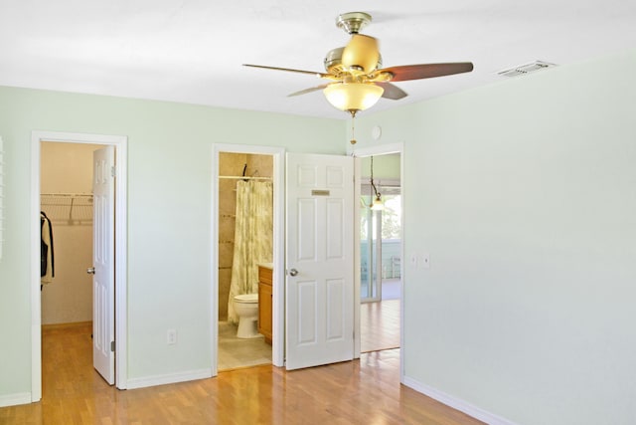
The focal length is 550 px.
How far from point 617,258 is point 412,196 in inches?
70.8

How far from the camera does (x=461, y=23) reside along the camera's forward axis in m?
2.64

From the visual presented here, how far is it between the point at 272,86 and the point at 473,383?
2612 millimetres

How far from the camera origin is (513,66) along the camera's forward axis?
11.1ft

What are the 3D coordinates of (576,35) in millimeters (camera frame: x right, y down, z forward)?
(1327, -906, 2797)

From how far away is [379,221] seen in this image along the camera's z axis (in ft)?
29.0

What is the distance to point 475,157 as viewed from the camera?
397 centimetres

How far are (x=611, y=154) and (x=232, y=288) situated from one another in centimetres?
468

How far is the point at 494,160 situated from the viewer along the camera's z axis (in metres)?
3.82

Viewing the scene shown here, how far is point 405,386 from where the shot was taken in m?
4.57

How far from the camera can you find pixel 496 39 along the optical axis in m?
2.87

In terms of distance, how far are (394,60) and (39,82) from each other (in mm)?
2524

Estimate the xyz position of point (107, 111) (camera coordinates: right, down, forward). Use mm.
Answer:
(-1685, -805, 4375)

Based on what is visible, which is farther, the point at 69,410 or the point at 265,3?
the point at 69,410

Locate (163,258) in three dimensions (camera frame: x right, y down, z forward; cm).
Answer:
(-130, 39, 460)

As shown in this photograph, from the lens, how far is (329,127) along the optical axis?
17.8 feet

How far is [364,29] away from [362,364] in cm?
343

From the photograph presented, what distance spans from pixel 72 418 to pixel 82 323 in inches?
123

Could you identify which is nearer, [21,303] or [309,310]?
[21,303]

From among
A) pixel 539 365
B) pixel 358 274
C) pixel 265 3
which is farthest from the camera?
pixel 358 274

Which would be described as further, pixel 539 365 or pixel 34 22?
pixel 539 365

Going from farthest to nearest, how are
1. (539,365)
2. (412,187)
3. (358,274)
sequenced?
(358,274) > (412,187) > (539,365)

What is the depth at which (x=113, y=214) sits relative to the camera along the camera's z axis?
450 cm
